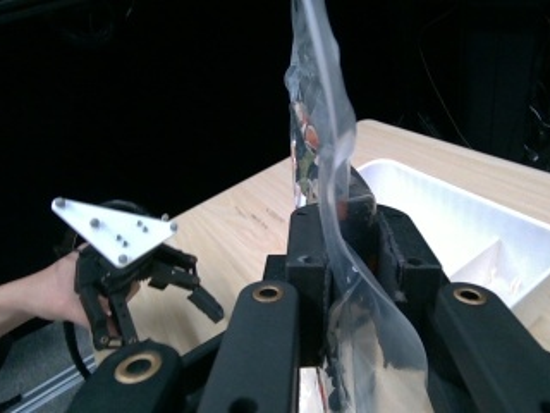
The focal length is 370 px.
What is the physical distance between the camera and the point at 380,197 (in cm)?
46.4

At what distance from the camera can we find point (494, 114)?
1358 millimetres

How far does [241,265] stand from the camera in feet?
1.653

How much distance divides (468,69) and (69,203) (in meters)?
1.477

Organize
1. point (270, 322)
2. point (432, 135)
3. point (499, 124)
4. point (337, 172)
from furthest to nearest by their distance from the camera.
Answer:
1. point (432, 135)
2. point (499, 124)
3. point (337, 172)
4. point (270, 322)

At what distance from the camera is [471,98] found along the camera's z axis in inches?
55.17

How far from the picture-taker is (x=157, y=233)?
32.0cm

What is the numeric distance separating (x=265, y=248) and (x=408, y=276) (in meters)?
0.448

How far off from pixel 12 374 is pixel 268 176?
3.982 feet

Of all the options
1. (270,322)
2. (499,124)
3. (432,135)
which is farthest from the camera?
(432,135)

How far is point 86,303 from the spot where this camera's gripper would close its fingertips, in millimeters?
292

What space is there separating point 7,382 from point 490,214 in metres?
1.530

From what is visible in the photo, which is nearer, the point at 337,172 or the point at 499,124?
the point at 337,172

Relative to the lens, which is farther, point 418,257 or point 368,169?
point 368,169

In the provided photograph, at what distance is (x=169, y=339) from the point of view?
0.437m

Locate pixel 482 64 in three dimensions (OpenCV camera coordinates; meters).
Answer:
(0.760, -0.521, 1.299)

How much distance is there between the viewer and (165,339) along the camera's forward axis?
0.438 metres

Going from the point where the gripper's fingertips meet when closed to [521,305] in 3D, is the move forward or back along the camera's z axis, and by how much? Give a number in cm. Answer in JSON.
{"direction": "forward", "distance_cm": 15.1}

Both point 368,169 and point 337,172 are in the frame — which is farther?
point 368,169

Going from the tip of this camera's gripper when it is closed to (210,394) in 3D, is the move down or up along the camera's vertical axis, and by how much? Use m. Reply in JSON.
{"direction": "down", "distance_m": 0.018}

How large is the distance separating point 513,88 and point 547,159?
368 mm

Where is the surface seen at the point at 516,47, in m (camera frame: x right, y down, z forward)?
(0.807, -0.533, 1.171)

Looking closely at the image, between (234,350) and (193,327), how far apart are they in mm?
411

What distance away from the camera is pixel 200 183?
1252 millimetres

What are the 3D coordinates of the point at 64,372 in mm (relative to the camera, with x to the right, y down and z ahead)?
(-668, 531, 1252)

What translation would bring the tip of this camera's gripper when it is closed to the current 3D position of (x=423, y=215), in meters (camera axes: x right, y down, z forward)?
(0.155, 0.005, 0.313)

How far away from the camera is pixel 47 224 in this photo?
107.7 cm
